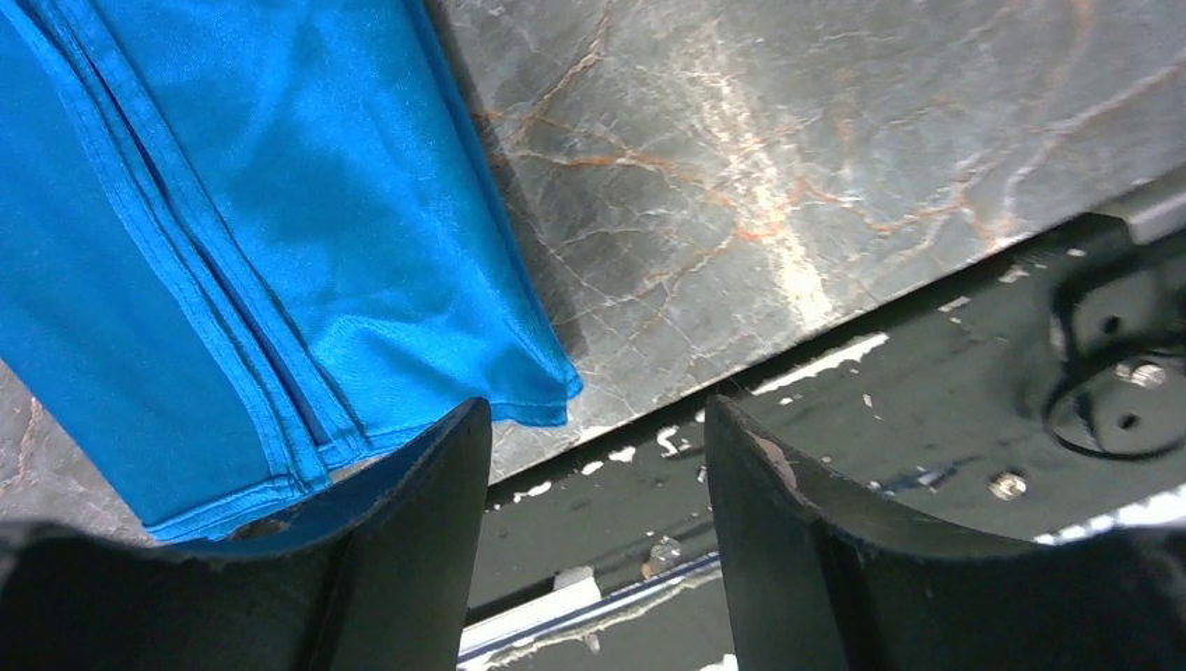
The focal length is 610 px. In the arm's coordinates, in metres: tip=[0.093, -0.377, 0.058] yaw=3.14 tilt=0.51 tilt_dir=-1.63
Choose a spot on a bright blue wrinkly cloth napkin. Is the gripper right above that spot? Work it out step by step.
Bright blue wrinkly cloth napkin: pixel (269, 299)
Spot straight below the gripper: (591, 339)
Offset right in the picture ≈ -0.097 m
Offset up in the picture ≈ 0.017 m
Picture right, in the arm's axes = (cos(yaw), sin(yaw)) = (cos(3.14), sin(3.14)) = (-1.000, 0.002)
Picture up, in the arm's axes = (-sin(yaw), cos(yaw)) = (-0.002, -1.000)
Move = offset right × picture right + offset up × picture up = -0.097 × (-1.000, 0.002) + 0.017 × (-0.002, -1.000) = (0.097, -0.017) m
Target = tip + move = (0.093, -0.377) + (0.097, -0.017) = (0.190, -0.394) m
Distance to move = √(0.097² + (-0.017)²) = 0.098 m
Lined up (within 0.02 m)? 0.098 ≥ 0.02, so no
